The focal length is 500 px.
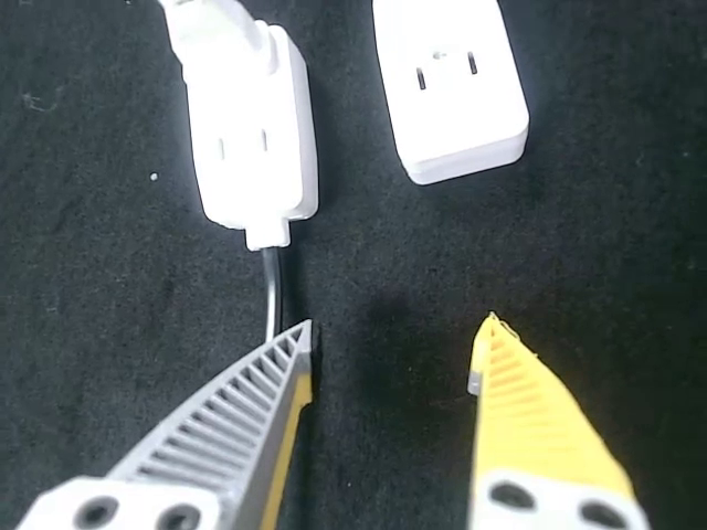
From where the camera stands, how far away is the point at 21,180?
16.6 centimetres

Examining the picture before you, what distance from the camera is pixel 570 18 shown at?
0.132m

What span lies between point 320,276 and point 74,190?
86 millimetres

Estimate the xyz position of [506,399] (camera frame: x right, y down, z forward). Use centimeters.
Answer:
(3.2, 2.8, 9.9)

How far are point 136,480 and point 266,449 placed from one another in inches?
0.86

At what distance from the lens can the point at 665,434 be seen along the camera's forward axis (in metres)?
0.119

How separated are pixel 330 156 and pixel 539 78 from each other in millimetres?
59

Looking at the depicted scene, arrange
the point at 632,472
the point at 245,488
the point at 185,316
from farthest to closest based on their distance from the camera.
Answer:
the point at 185,316, the point at 632,472, the point at 245,488

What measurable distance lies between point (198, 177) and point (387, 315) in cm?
6.2

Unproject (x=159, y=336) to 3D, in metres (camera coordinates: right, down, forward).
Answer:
(-0.054, 0.023, 0.150)

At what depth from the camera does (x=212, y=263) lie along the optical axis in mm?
148

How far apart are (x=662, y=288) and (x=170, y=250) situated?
0.133 meters

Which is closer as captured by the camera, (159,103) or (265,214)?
(265,214)

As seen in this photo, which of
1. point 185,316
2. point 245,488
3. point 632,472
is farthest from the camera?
point 185,316

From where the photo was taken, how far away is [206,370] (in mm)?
145

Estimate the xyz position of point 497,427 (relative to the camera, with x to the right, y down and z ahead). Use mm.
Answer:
(28, 31, 92)

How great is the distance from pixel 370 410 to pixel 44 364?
103 millimetres

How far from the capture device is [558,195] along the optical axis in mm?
129

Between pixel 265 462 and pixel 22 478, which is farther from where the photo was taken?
pixel 22 478

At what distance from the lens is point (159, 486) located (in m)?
0.075

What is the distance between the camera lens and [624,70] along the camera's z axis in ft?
0.420

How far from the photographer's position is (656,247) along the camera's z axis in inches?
4.83

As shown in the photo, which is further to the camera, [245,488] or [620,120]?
[620,120]
